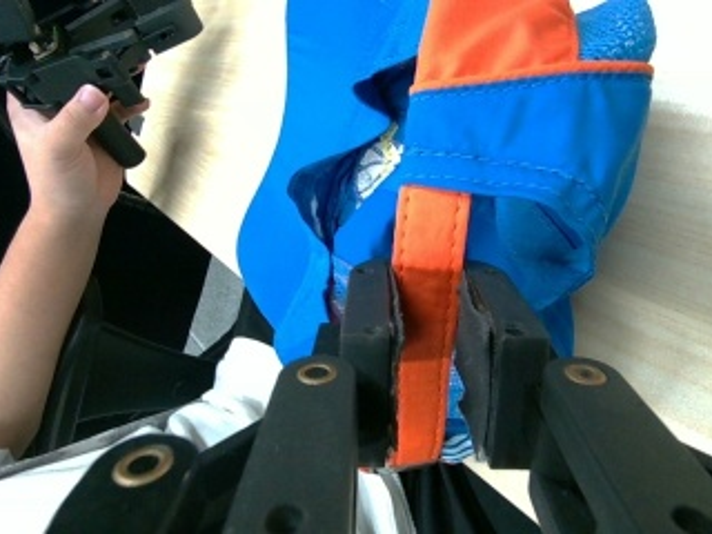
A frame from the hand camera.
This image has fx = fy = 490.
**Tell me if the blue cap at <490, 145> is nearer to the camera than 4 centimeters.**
no

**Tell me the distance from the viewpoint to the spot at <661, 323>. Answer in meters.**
Roughly 0.14 meters from the viewpoint.

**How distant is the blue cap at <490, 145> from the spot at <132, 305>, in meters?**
approx 1.32 meters

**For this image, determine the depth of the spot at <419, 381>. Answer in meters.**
It's about 0.11 meters away.

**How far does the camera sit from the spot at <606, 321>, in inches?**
Close to 6 inches.

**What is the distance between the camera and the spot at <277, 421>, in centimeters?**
It's roughly 6 centimeters from the lens.

